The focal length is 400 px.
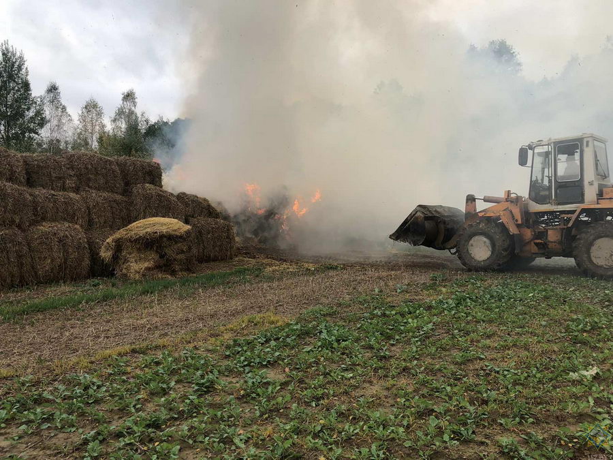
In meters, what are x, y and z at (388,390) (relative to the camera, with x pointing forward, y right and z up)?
(4.80, 0.99, -1.93)

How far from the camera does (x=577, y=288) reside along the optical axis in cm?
990

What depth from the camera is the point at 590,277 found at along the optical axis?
11.2 m

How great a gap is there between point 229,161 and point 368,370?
20740mm

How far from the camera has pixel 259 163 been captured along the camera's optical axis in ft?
78.9

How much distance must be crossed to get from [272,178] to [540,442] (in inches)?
826

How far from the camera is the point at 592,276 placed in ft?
36.9

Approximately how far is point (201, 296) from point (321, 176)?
15269mm

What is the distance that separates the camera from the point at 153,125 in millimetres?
43375

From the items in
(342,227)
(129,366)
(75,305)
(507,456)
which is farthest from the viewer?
(342,227)

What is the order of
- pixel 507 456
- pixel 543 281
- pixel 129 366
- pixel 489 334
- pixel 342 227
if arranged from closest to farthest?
pixel 507 456 < pixel 129 366 < pixel 489 334 < pixel 543 281 < pixel 342 227

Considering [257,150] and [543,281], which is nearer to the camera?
[543,281]

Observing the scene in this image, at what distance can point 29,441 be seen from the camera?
147 inches

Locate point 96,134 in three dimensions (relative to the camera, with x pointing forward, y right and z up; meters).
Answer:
(51.53, -27.27, 12.37)

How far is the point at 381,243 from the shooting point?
23.6 meters

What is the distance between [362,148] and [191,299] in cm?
1824

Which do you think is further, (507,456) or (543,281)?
(543,281)

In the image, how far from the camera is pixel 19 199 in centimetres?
1109

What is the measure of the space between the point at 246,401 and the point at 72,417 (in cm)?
178

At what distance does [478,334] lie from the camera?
21.4 feet

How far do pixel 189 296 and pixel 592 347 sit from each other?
27.4ft

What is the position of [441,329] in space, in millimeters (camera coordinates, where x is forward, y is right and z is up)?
(6910, 2353, -1730)
